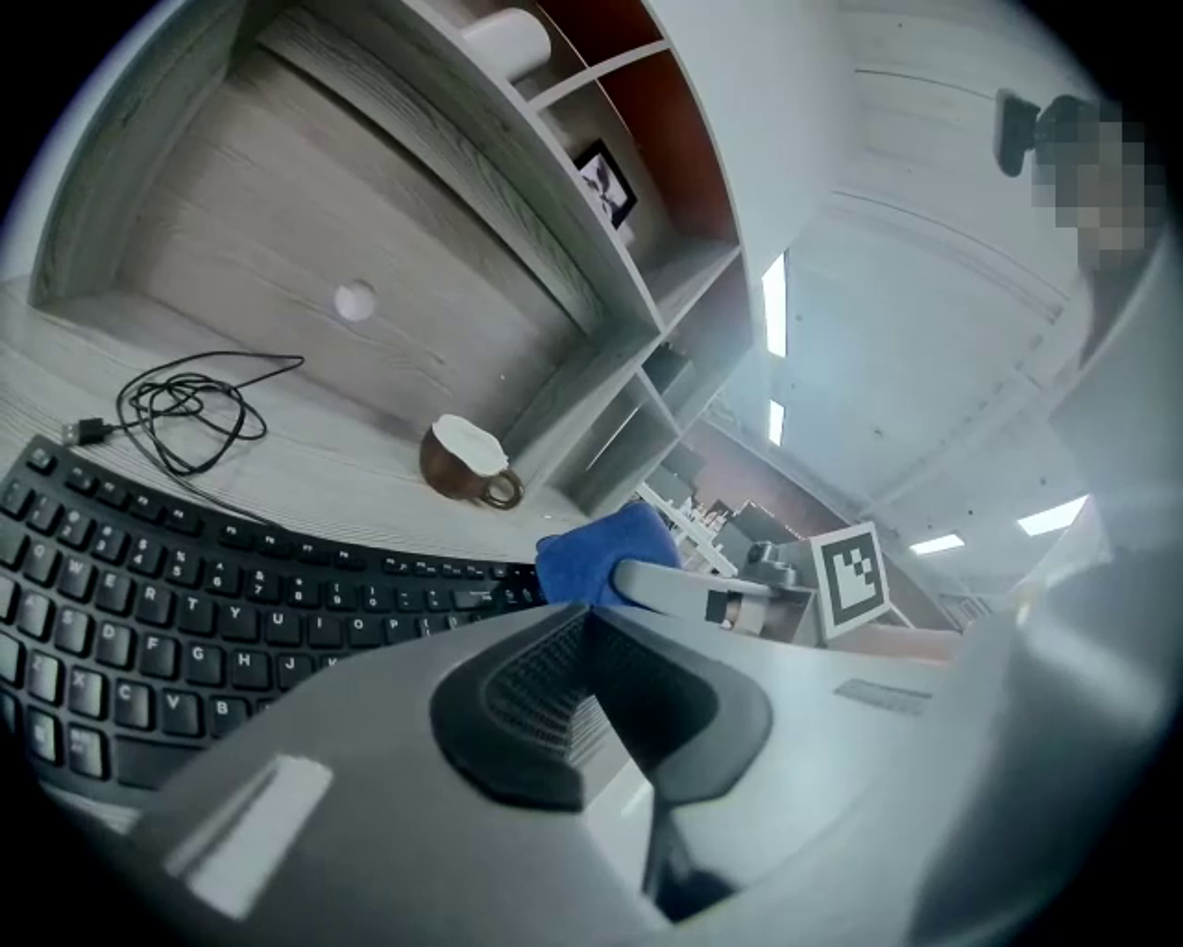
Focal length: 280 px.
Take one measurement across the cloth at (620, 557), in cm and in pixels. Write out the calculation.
Physical span ≈ 10.8 cm
Edge pixels: (542, 589), (672, 536)
Apparent span = √((672 − 542)² + (589 − 536)²) = 140 px
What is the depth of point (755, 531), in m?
2.008
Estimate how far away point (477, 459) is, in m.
0.296
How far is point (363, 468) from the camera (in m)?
0.224
